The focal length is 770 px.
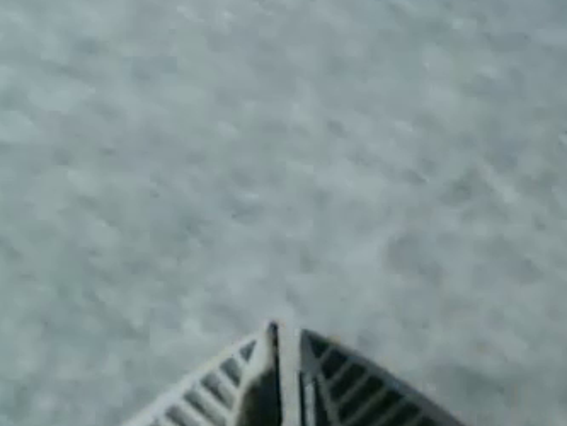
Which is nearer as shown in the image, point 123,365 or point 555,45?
point 123,365

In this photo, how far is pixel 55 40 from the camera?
0.789 feet

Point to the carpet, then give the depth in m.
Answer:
(166, 94), 0.230 m

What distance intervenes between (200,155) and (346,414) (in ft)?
0.406

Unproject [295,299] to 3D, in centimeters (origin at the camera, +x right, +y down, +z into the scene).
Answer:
(0.3, 2.2, 20.0)

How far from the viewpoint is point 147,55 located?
238mm

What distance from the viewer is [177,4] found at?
0.825 ft

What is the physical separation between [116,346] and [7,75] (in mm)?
91

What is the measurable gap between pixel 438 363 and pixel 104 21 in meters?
0.144

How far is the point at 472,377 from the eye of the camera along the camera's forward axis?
7.64 inches

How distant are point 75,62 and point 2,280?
0.236ft

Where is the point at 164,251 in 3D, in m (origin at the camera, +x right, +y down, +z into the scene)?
(-0.031, 0.010, 0.203)

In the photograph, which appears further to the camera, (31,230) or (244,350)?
(31,230)

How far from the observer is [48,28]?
0.243 m

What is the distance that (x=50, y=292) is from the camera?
197mm

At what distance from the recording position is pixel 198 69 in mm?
236

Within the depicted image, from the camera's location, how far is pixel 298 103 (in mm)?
233

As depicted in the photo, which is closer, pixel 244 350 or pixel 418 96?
pixel 244 350
